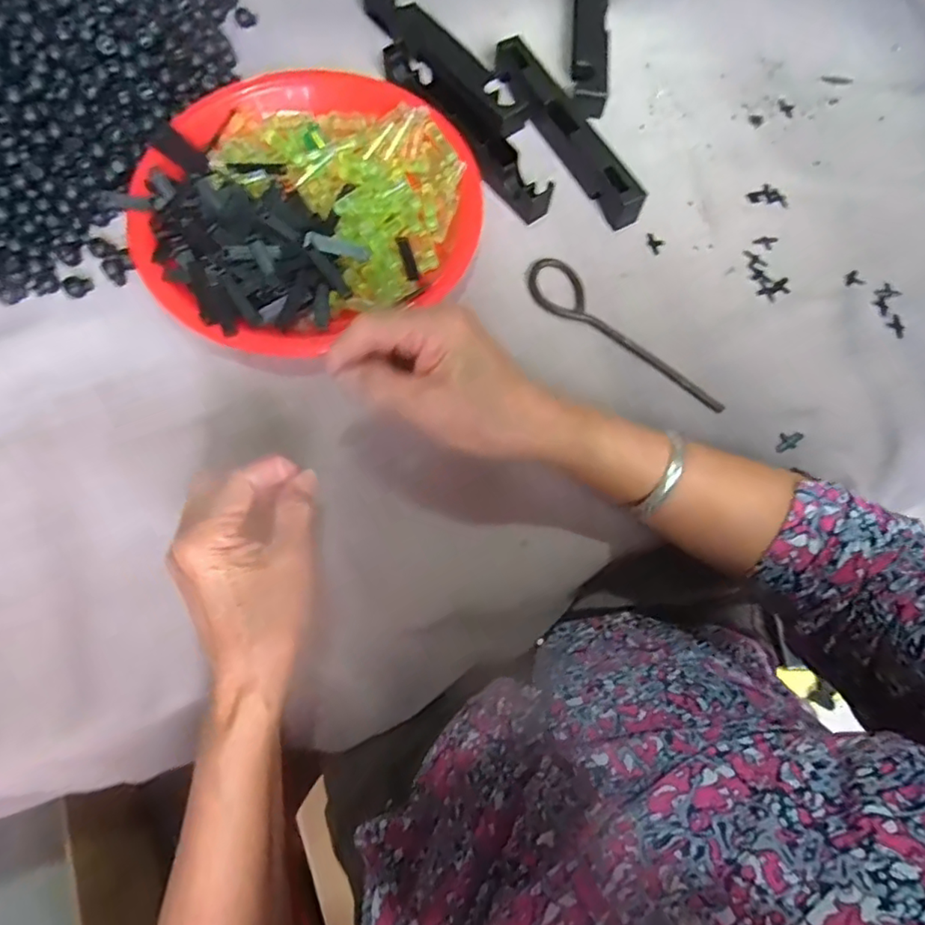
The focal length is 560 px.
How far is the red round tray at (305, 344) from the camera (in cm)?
43.1
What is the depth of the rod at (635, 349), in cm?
41.9
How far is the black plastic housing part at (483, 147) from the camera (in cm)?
46.0
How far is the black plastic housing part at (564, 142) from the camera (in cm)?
46.2
